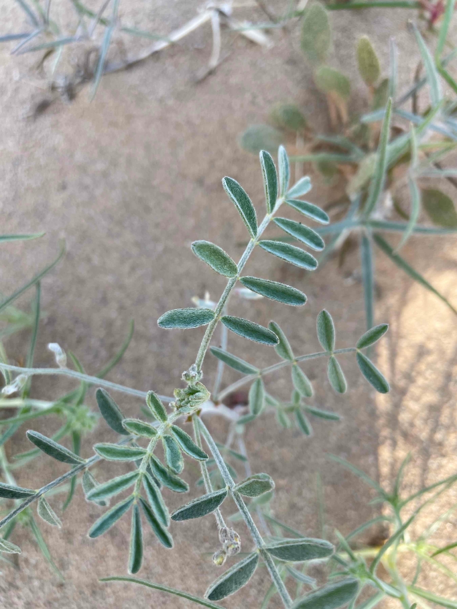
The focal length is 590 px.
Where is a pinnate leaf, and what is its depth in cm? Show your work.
Position in the image: (299, 549)
Endpoints: (266, 550), (334, 548)
Apparent size = sqrt((334 - 266)^2 + (550 - 548)^2) = 68 px
Actual size: about 1.4 cm
Distance from the camera = focal length * actual size / apparent size = 590 * 1.4 / 68 = 12.1 cm
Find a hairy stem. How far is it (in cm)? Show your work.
Position in the image: (229, 290)
Endpoints: (195, 365), (279, 199)
Apparent size = sqrt((279 - 195)^2 + (365 - 199)^2) = 186 px
Actual size: about 4.1 cm
Distance from the camera = focal length * actual size / apparent size = 590 * 4.1 / 186 = 13.0 cm
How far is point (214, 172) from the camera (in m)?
0.263
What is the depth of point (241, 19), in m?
0.283
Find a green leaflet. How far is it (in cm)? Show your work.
Position in the image: (380, 163)
Endpoints: (367, 215), (390, 97)
Apparent size = sqrt((390 - 367)^2 + (215 - 97)^2) = 120 px
Actual size: about 4.2 cm
Distance from the camera = focal length * actual size / apparent size = 590 * 4.2 / 120 = 20.6 cm
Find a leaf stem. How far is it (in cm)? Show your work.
Position in the image: (278, 367)
Endpoints: (214, 396), (354, 346)
Apparent size = sqrt((354 - 214)^2 + (396 - 346)^2) = 149 px
Actual size: about 4.3 cm
Distance from the camera = focal length * actual size / apparent size = 590 * 4.3 / 149 = 17.0 cm
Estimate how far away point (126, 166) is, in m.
0.260
